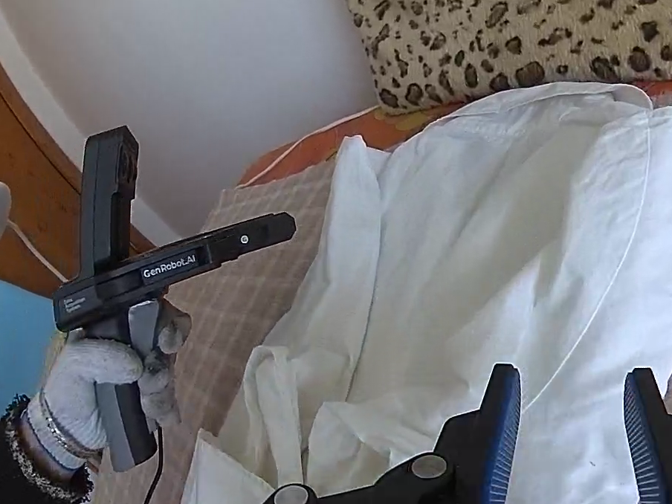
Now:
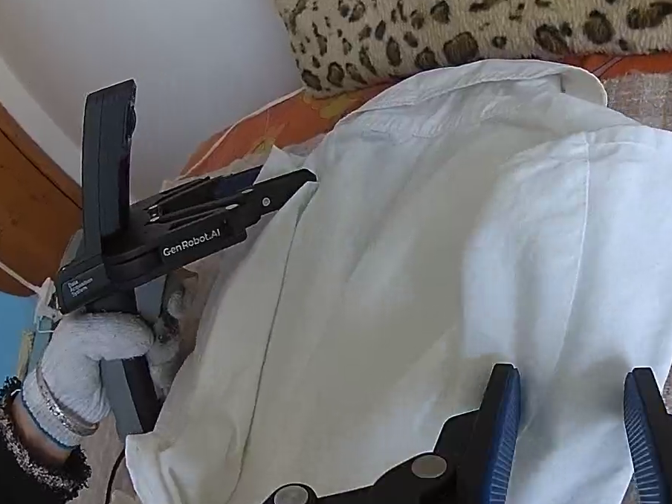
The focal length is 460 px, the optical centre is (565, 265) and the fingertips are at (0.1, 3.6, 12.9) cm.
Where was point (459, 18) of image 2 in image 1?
[529, 51]
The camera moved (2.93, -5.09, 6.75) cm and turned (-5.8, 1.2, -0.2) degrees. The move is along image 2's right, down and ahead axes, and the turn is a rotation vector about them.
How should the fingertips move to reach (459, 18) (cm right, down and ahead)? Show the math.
Match in image 1: (529, 51)
Lens distortion: too large to triangulate
Estimated depth: about 23.8 cm
Right of the camera: about -6.3 cm
Down from the camera: about -14.5 cm
From the fingertips = (right, down, depth) - fingertips = (-6.3, -14.5, 23.8) - (0.1, 3.6, 12.9) = (-6.4, -18.1, 10.9) cm
If I closed now, would that point be between the fingertips? no
